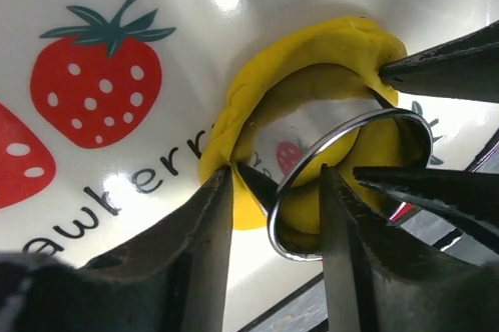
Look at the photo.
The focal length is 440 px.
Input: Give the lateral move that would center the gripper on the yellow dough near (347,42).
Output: Approximately 23mm right.
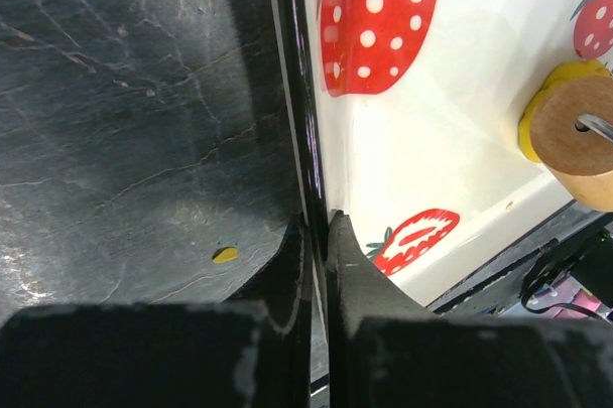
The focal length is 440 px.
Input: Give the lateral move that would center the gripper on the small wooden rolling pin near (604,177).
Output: Approximately 107mm right.
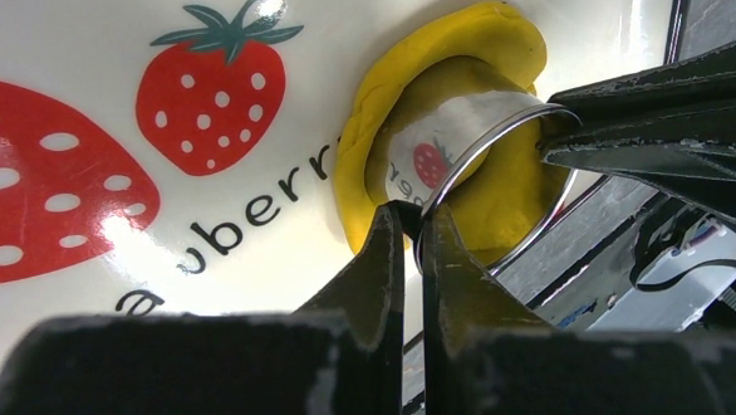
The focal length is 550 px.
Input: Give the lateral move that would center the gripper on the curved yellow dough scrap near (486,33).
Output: Approximately 19mm right.
